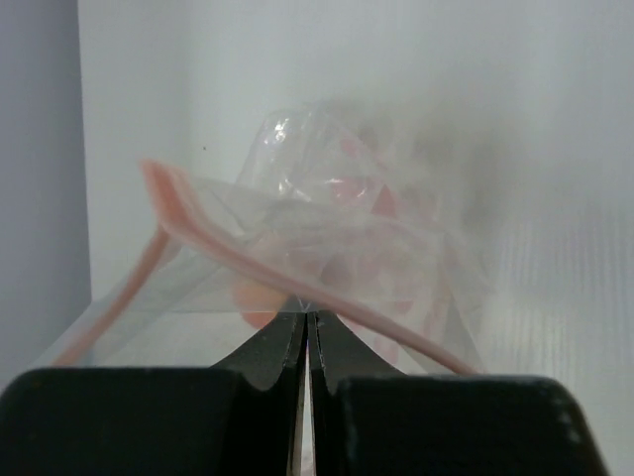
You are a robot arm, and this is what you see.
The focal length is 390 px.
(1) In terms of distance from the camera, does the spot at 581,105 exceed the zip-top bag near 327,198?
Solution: no
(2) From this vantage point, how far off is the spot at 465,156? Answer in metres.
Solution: 0.243 meters
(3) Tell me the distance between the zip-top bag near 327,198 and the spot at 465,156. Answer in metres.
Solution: 0.108 meters
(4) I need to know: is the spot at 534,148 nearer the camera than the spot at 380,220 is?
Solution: yes
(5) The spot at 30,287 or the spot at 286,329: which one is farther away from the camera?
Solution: the spot at 30,287
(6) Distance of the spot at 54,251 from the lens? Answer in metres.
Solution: 0.626 meters
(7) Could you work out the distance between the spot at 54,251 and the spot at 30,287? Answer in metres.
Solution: 0.065 meters
